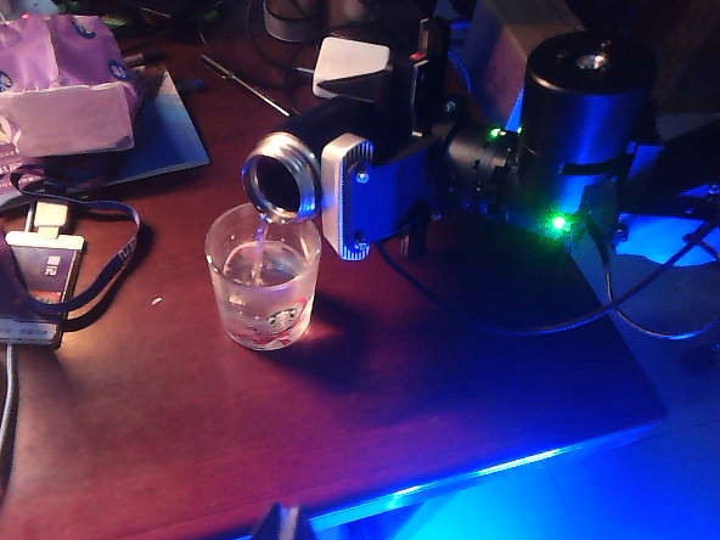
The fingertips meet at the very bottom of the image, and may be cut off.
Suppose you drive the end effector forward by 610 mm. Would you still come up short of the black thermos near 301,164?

No.

